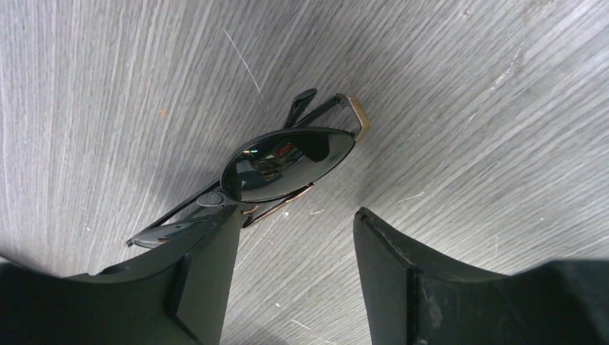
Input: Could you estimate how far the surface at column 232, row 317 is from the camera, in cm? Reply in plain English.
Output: The surface at column 232, row 317 appears at a camera distance of 24.6 centimeters.
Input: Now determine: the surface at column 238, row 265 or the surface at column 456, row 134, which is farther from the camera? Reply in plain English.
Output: Seen from the camera, of the surface at column 238, row 265 and the surface at column 456, row 134 the further one is the surface at column 238, row 265.
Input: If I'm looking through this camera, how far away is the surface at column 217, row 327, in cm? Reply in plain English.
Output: The picture puts the surface at column 217, row 327 at a depth of 11.5 centimeters.
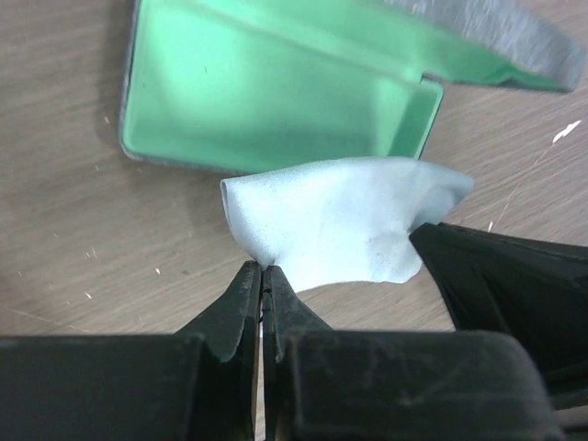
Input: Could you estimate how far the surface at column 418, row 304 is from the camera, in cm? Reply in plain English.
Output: The surface at column 418, row 304 appears at a camera distance of 31.5 centimeters.
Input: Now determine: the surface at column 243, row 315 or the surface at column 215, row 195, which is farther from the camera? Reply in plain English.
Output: Seen from the camera, of the surface at column 243, row 315 and the surface at column 215, row 195 the further one is the surface at column 215, row 195.
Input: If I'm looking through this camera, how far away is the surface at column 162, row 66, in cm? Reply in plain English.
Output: The picture puts the surface at column 162, row 66 at a depth of 16.3 centimeters.
